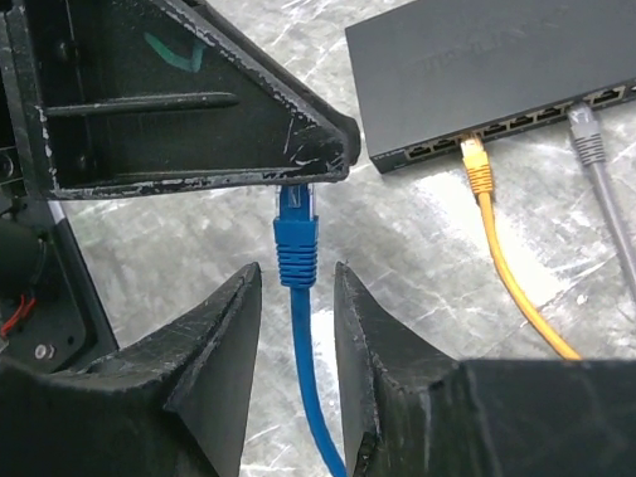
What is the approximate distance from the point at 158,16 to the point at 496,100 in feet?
0.66

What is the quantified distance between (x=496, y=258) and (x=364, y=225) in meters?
0.08

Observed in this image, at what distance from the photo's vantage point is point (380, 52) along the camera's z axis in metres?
0.31

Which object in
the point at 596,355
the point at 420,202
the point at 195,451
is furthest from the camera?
the point at 420,202

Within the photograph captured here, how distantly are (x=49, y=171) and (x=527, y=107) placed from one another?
0.23 metres

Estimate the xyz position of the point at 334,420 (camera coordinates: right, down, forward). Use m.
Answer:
(0.009, 0.103, 0.284)

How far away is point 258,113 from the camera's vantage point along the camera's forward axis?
0.446 ft

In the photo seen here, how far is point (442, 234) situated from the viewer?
288 mm

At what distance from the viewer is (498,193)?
0.28 meters

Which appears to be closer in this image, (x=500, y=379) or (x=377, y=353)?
(x=500, y=379)

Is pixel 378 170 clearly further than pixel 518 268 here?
Yes

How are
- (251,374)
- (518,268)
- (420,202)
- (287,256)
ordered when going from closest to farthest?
(251,374) < (287,256) < (518,268) < (420,202)

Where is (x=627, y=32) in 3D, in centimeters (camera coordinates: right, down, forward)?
(16.1, -10.7, 25.2)

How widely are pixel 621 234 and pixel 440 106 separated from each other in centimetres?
11.5

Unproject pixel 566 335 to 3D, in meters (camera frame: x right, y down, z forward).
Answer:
(0.124, 0.048, 0.251)

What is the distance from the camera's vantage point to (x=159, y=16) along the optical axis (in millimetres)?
130

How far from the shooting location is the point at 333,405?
11.27 inches

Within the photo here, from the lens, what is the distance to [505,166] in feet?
0.93

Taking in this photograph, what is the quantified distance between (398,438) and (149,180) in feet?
0.36

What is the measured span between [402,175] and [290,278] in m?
0.17

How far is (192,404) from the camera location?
70 mm

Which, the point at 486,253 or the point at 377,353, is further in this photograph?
the point at 486,253

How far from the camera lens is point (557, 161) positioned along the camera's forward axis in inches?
10.78
